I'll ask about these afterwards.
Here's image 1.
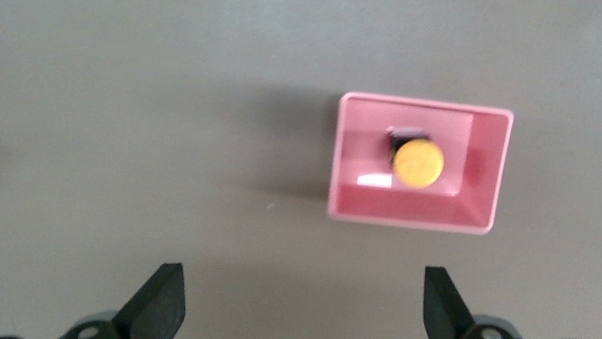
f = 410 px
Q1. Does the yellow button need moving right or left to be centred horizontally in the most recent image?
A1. left

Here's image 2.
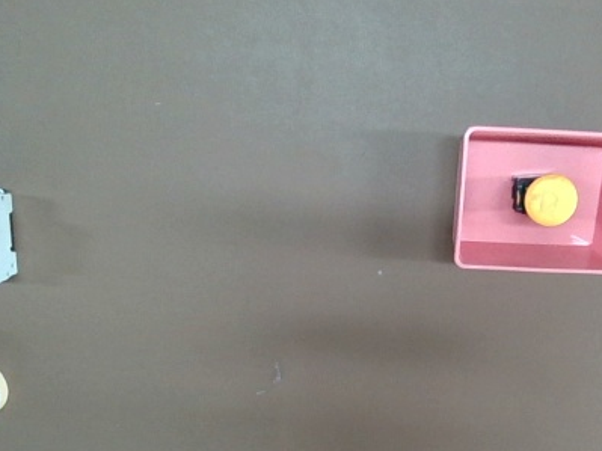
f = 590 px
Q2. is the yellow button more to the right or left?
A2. right

